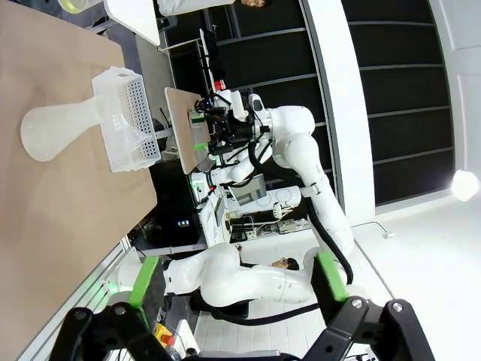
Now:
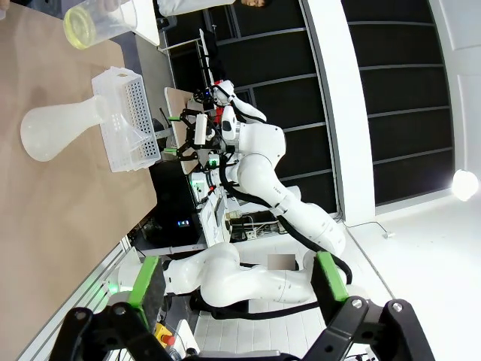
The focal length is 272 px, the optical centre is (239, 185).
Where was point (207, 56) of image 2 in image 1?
[207, 56]
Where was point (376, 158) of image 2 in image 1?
[376, 158]
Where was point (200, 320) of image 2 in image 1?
[200, 320]
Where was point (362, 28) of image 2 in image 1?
[362, 28]
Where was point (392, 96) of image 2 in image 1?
[392, 96]
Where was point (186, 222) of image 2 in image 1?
[186, 222]
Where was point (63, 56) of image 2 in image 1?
[63, 55]
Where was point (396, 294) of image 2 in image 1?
[396, 294]
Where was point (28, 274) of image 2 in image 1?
[28, 275]
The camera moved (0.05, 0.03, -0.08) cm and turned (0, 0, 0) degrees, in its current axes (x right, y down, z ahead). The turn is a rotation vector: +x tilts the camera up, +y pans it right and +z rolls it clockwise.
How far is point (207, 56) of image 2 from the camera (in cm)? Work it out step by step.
In image 1: (207, 56)
Lens distortion: too large to triangulate
Depth ≈ 389.8 cm
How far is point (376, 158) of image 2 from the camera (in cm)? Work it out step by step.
In image 1: (376, 158)
Lens distortion: too large to triangulate
Depth ≈ 452.2 cm
